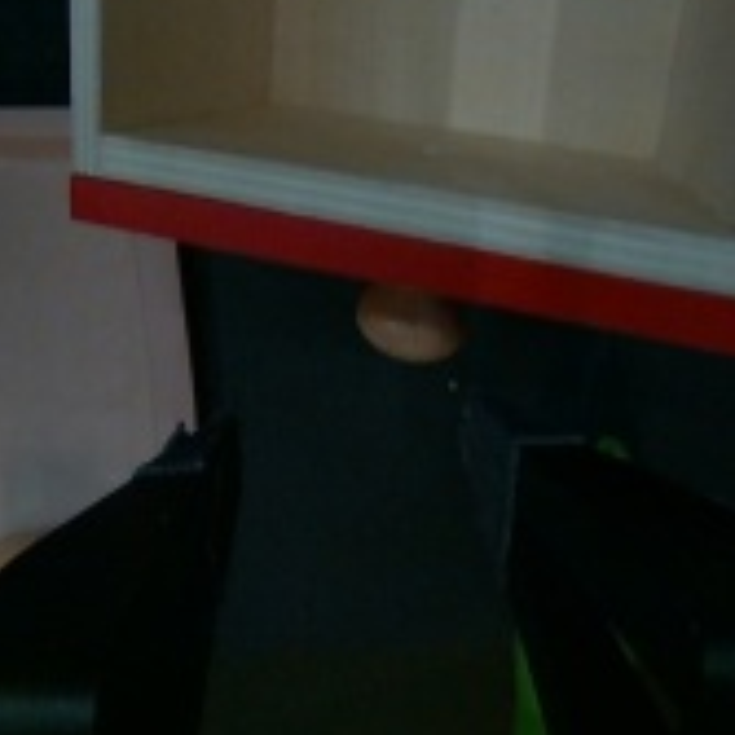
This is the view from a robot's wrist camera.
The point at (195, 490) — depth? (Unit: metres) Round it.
0.11 m
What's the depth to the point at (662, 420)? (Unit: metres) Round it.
0.19 m
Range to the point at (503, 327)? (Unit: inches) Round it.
8 in
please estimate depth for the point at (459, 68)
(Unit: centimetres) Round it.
17 cm
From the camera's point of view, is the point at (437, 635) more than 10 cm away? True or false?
true
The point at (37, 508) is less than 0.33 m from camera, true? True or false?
true
